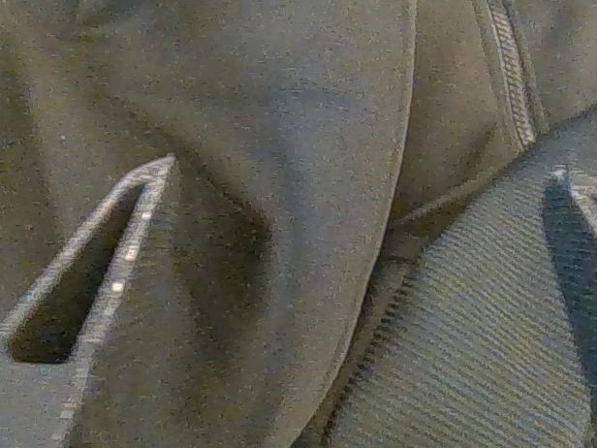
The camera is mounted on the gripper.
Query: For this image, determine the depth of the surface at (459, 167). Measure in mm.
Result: 271
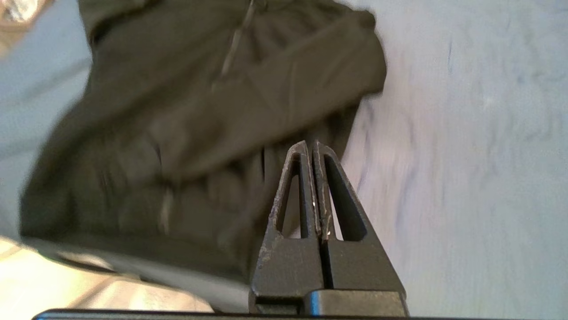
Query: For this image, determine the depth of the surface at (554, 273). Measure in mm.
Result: 317
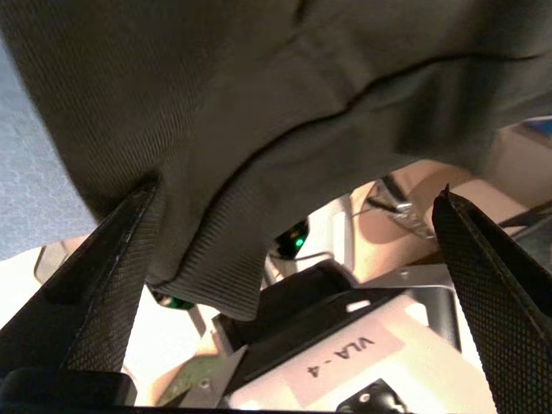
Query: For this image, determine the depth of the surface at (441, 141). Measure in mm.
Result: 188
